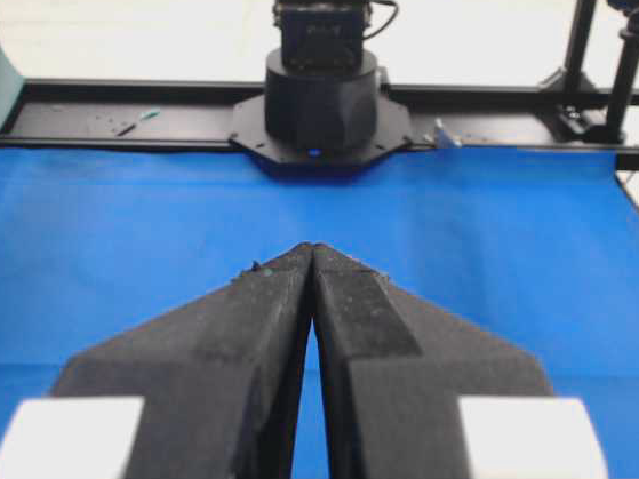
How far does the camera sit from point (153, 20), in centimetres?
Depth: 251.6 centimetres.

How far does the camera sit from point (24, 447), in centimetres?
Depth: 8.0 centimetres.

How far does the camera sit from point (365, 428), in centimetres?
Depth: 9.0 centimetres.

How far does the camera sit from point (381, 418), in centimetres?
Depth: 8.8 centimetres.

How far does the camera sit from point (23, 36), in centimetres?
Depth: 238.0 centimetres.

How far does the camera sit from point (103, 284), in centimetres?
Depth: 61.2 centimetres.

